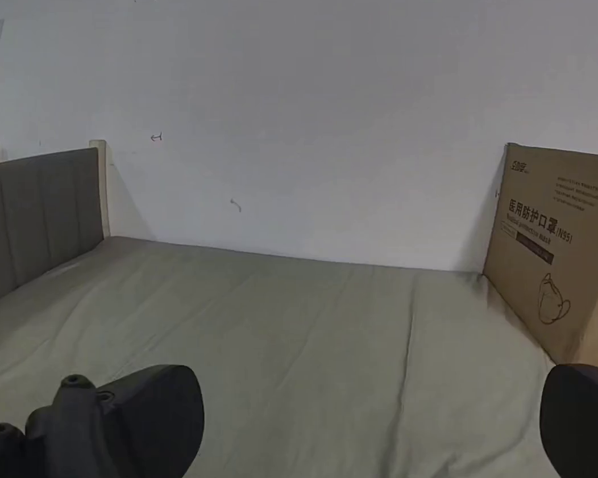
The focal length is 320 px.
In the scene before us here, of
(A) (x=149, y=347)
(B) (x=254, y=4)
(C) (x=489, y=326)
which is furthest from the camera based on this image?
(B) (x=254, y=4)

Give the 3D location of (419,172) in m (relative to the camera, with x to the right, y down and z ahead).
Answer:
(0.396, -0.221, 1.005)

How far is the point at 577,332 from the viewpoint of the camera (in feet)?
1.66

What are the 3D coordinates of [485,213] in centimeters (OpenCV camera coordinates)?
(65.5, -8.8, 100.8)

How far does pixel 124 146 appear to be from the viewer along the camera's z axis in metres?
1.14

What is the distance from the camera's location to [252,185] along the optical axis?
110.9 centimetres

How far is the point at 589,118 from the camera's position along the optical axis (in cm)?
78.8

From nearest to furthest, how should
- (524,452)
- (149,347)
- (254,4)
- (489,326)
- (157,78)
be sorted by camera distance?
(524,452) → (149,347) → (489,326) → (254,4) → (157,78)

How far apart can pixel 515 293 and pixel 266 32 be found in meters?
1.16

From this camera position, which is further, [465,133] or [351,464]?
[465,133]

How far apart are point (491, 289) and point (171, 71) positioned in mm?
1361

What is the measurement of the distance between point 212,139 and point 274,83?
289 mm

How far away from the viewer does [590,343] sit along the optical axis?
0.48m

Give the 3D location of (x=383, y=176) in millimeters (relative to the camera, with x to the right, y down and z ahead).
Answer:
(276, -209, 1028)

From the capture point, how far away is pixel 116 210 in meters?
1.23

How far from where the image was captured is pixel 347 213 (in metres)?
1.08

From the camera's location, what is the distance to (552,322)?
0.61m

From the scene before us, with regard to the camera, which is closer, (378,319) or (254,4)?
(378,319)

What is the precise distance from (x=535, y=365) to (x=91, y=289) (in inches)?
45.45

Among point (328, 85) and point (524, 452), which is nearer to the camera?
point (524, 452)

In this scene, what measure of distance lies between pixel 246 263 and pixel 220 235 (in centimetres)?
18.6

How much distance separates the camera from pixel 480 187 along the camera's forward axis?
3.225 ft

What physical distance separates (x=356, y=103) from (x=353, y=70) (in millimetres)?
110
